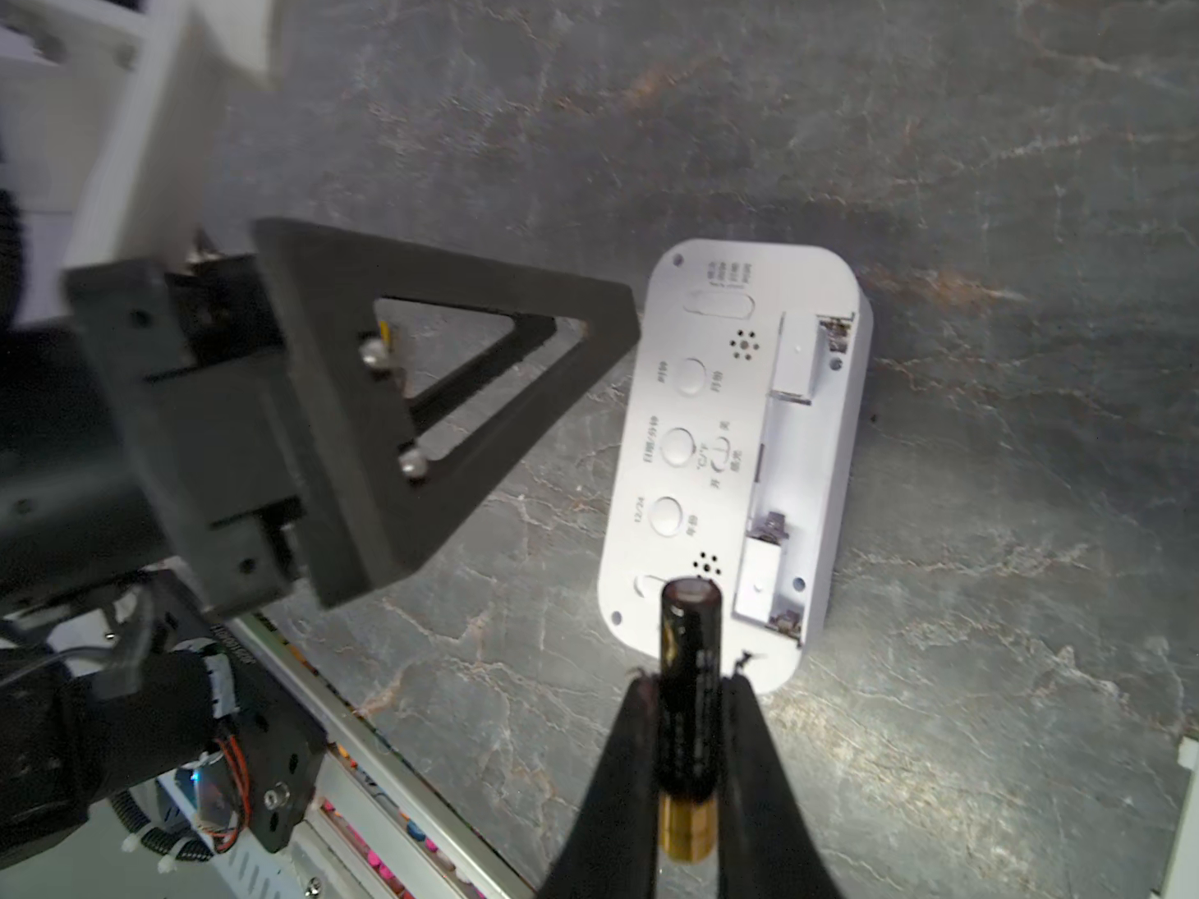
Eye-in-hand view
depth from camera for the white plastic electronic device About 18.3 centimetres
